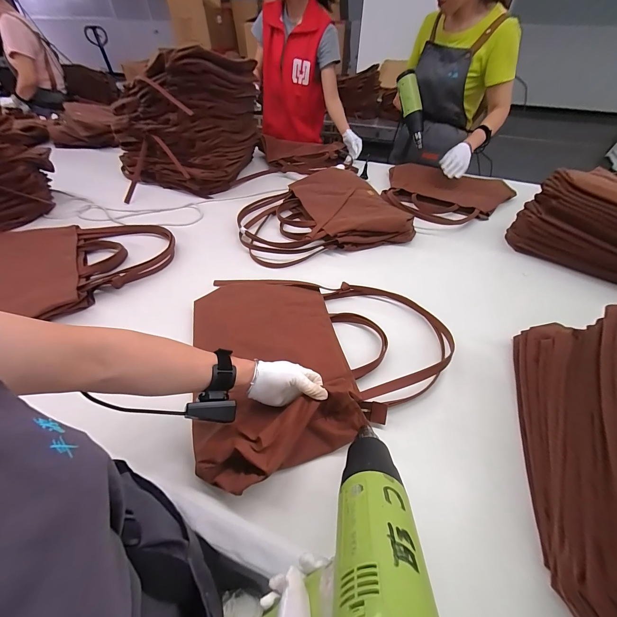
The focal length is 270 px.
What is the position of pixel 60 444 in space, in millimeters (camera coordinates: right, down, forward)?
(-174, 95, 192)

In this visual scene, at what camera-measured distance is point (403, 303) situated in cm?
63.3

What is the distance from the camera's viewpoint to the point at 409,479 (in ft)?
1.41

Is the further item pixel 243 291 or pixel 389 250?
pixel 389 250

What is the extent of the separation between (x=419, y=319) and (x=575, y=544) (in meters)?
0.39

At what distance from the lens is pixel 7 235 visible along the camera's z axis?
2.392ft

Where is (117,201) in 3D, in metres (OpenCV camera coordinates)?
(-0.654, -0.366, 0.942)

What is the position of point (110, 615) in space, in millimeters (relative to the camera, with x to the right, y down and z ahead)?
(-122, 190, 169)

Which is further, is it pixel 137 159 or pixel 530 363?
pixel 137 159

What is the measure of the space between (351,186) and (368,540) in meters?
0.98

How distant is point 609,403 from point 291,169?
3.765 ft

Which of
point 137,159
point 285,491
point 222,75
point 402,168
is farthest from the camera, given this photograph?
point 402,168

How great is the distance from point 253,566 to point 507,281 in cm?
80.9

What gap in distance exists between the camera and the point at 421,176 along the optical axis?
108.0 centimetres

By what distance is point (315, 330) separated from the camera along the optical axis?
588 mm

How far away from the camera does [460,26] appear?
3.284ft

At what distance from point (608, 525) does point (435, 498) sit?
0.19 meters

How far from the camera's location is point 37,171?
85.4 cm

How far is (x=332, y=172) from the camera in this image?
103.7 cm

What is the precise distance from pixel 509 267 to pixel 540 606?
27.43 inches

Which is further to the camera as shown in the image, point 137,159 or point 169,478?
point 137,159

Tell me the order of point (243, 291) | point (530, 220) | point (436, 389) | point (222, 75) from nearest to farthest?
point (436, 389) → point (243, 291) → point (530, 220) → point (222, 75)

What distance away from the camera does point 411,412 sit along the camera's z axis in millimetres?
486
